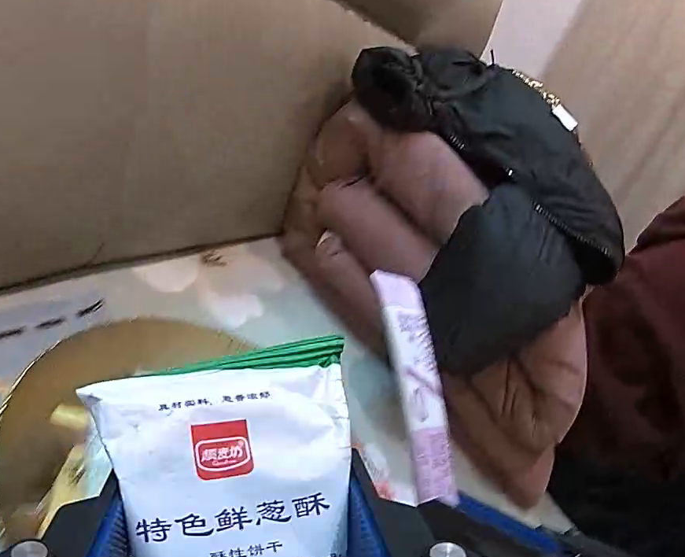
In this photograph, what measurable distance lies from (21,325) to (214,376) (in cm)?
31.2

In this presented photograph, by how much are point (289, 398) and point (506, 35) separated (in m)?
1.65

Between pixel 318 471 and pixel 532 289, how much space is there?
0.38m

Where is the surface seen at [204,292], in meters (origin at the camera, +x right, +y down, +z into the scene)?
(-0.148, 0.014, 0.507)

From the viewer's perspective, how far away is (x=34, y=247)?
0.34 m

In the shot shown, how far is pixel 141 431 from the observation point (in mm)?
93

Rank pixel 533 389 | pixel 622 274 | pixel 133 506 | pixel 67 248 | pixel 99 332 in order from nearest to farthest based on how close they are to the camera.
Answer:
pixel 133 506 → pixel 99 332 → pixel 67 248 → pixel 533 389 → pixel 622 274

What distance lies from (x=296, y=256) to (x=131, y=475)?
1.850ft

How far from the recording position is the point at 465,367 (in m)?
0.43

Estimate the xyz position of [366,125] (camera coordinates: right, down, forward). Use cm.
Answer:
(3.3, -18.0, 55.7)

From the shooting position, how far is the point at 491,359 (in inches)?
17.09

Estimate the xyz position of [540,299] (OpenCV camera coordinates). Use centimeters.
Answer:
(18.6, 1.4, 42.7)

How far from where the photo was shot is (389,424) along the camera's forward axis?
0.52 metres

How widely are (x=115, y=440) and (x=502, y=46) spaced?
166.2cm

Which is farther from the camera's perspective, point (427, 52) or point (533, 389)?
point (427, 52)

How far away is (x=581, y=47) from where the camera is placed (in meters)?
1.29

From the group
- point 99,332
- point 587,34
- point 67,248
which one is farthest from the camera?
point 587,34

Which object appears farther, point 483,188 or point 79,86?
point 483,188

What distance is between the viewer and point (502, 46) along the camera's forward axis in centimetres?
141.6

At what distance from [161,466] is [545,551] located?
0.13 meters

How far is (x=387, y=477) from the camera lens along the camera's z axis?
448mm

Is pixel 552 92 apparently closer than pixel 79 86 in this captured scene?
No

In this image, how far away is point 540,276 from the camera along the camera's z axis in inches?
17.01
